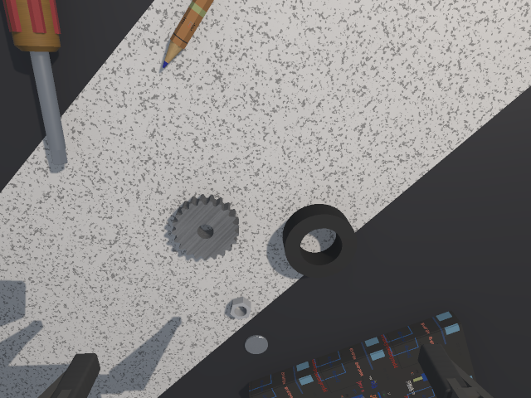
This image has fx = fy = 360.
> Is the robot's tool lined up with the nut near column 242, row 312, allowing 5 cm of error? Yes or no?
no
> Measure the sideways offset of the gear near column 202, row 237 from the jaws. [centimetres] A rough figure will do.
4 cm to the left, roughly.
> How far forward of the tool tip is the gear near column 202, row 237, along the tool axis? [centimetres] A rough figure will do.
Approximately 15 cm.
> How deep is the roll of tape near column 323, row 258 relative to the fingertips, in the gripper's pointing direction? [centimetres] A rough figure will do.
Close to 16 cm.
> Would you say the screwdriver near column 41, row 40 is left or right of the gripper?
I'm going with left.
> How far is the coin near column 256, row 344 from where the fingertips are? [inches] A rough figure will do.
Roughly 9 in.
